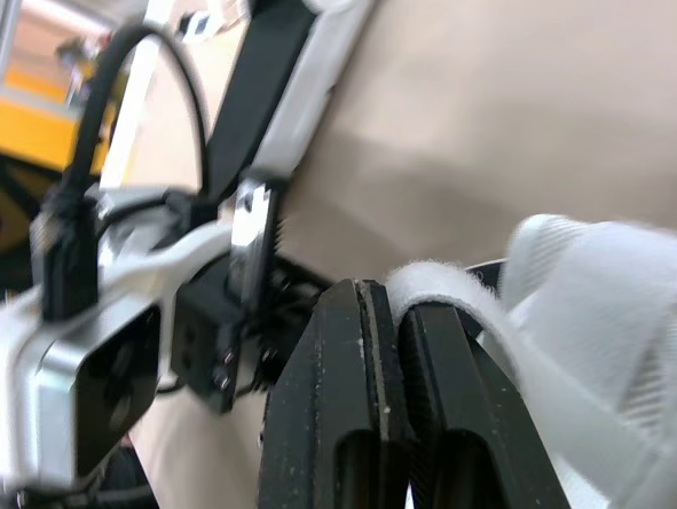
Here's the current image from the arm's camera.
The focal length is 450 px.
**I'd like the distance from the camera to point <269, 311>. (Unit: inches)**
6.0 in

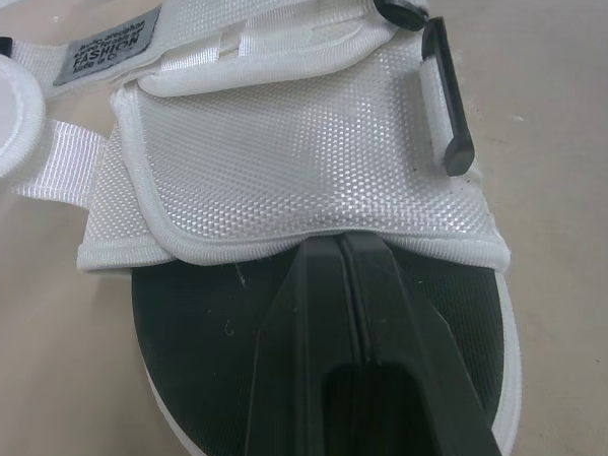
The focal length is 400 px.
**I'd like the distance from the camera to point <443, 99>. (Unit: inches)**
3.4 in

